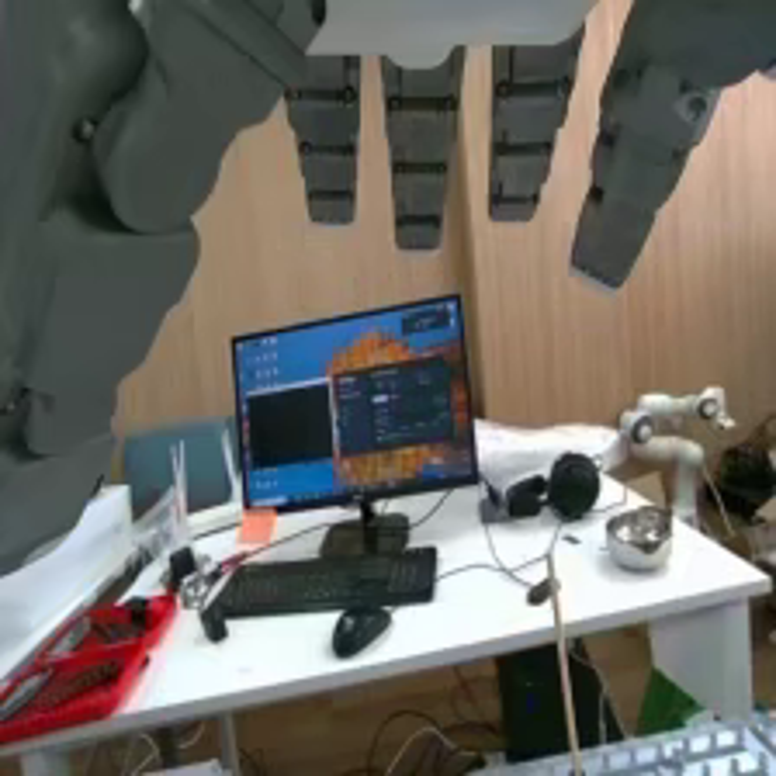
[request] What's the actual width across the metal bowl?
[1] 6.5 cm
[2] 10.3 cm
[reply] 2
[request] What's the camera's distance to the metal bowl?
[1] 143.4 cm
[2] 46.8 cm
[3] 81.9 cm
[4] 26.7 cm
[reply] 3
[request] What's the z-distance of the monitor from the camera?
[1] 206.9 cm
[2] 745.7 cm
[3] 108.9 cm
[4] 392.7 cm
[reply] 3
